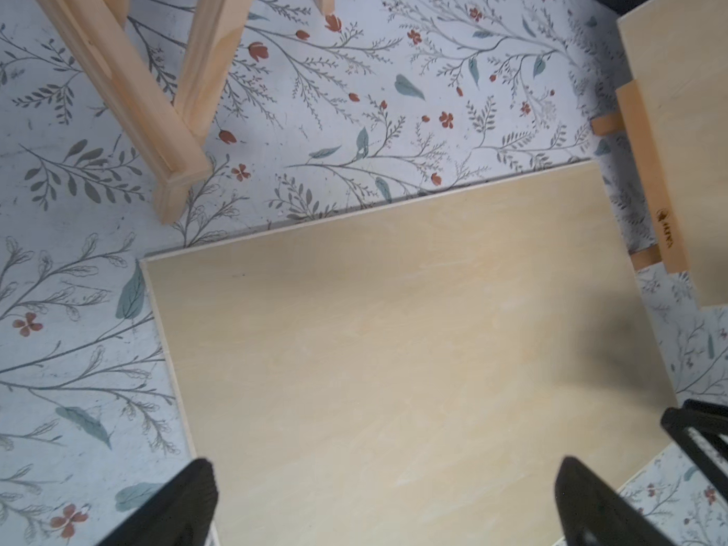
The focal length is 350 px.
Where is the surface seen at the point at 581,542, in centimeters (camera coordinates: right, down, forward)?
(5.2, 6.0, 8.0)

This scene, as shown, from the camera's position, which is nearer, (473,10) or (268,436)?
(268,436)

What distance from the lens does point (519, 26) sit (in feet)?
1.273

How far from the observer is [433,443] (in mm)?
269

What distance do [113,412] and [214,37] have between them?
198 millimetres

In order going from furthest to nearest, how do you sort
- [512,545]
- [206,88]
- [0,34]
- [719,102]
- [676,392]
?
[676,392] → [719,102] → [512,545] → [0,34] → [206,88]

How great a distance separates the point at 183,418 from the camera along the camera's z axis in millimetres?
222

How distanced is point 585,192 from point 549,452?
253 mm

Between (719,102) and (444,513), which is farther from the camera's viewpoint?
(719,102)

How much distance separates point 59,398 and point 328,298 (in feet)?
0.534

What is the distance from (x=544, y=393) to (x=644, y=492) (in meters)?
0.161

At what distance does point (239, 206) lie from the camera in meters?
0.256

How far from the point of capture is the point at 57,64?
236mm

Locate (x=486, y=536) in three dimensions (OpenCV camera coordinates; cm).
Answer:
(9.7, 19.5, 27.0)

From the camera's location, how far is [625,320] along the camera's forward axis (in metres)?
0.361

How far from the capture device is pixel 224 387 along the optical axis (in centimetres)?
23.2

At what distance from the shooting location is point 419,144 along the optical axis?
0.316 metres

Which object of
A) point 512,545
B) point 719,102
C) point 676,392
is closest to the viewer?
point 512,545

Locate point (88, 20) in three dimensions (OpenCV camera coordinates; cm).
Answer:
(-12.0, -10.4, 16.2)

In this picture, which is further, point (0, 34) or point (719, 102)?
point (719, 102)

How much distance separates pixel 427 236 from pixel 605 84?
339mm

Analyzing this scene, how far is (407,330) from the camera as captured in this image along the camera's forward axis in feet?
0.914

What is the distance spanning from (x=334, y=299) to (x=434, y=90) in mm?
213
